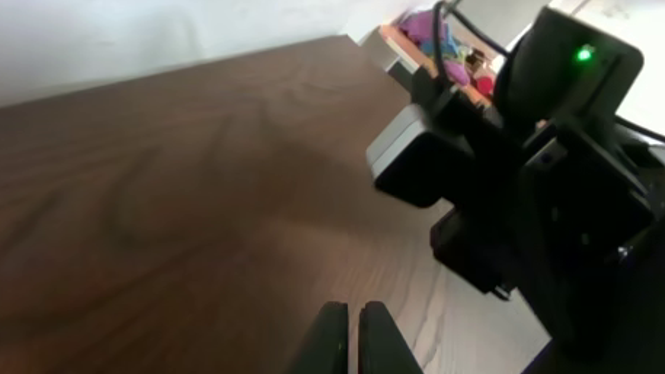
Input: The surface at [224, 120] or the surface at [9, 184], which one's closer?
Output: Out of the surface at [9, 184] and the surface at [224, 120], closest to the camera is the surface at [9, 184].
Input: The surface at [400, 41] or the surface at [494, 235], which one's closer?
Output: Out of the surface at [494, 235] and the surface at [400, 41], closest to the camera is the surface at [494, 235].
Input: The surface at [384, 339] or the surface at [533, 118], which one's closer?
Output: Out of the surface at [533, 118] and the surface at [384, 339], closest to the camera is the surface at [384, 339].
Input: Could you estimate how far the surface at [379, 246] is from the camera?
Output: The z-distance from the camera to the surface at [379, 246] is 483 mm.
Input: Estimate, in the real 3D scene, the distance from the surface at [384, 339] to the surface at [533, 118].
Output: The actual distance between the surface at [384, 339] and the surface at [533, 118] is close to 240 mm.
